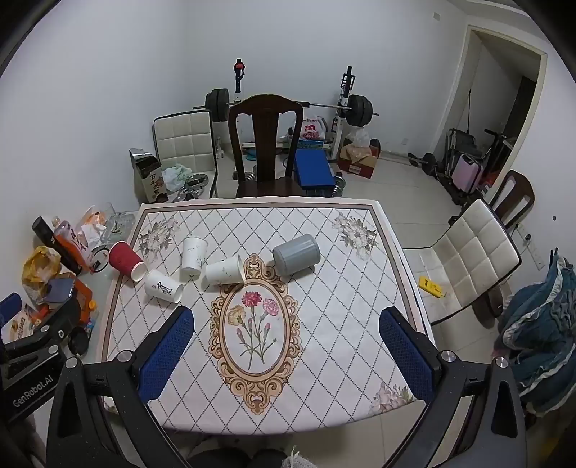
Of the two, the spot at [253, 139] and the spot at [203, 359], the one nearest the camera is the spot at [203, 359].
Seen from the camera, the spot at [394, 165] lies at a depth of 8.0 ft.
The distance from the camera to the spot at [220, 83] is 5.6 ft.
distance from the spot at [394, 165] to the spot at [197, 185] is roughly 7.8 ft
